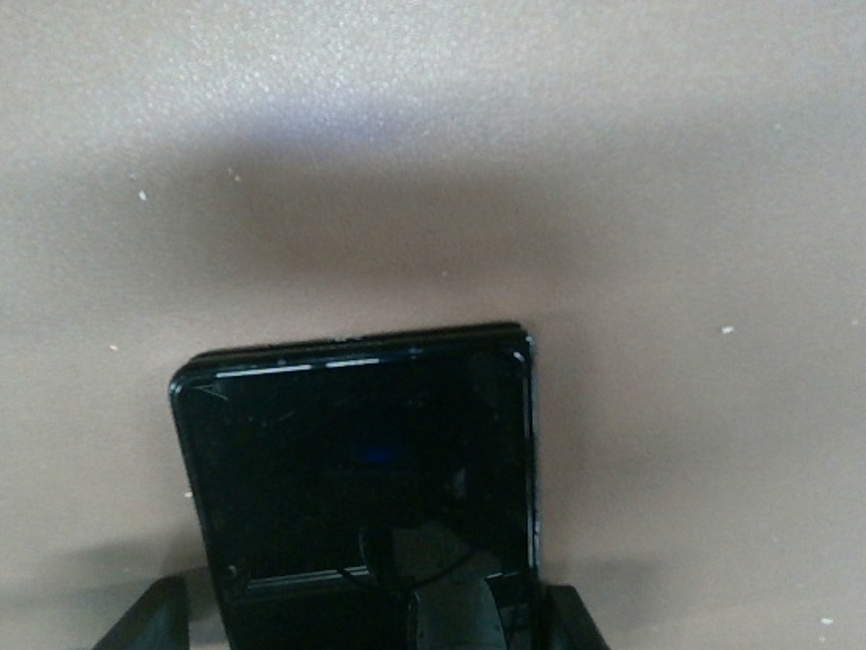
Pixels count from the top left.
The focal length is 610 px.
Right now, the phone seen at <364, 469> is 0.06 meters from the gripper tips.
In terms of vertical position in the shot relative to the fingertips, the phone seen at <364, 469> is further up.
